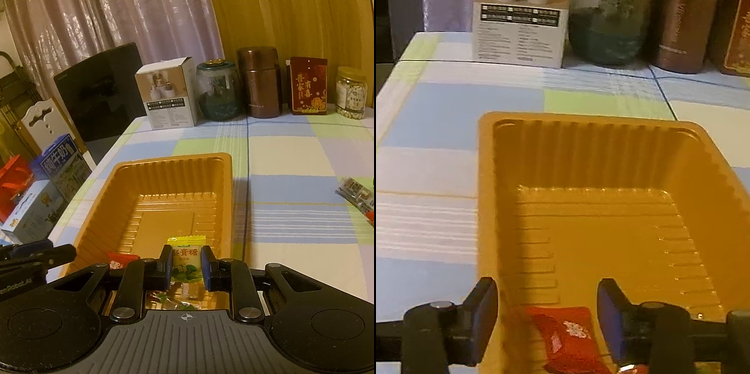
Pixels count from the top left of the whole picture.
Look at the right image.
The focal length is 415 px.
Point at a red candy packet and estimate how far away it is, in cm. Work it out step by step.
Position in the image: (571, 337)
Edges: (545, 354), (593, 336)
Apparent size = sqrt((593 - 545)**2 + (354 - 336)**2) = 51 px
True size ~ 3.1 cm
Distance = focal length * true size / apparent size = 415 * 3.1 / 51 = 25.2 cm
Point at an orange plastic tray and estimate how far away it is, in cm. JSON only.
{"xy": [604, 130], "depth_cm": 36.8}
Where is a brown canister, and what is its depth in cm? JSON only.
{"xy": [687, 9], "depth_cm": 56.5}
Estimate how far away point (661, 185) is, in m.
0.40
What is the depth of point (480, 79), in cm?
54.3
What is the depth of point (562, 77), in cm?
57.1
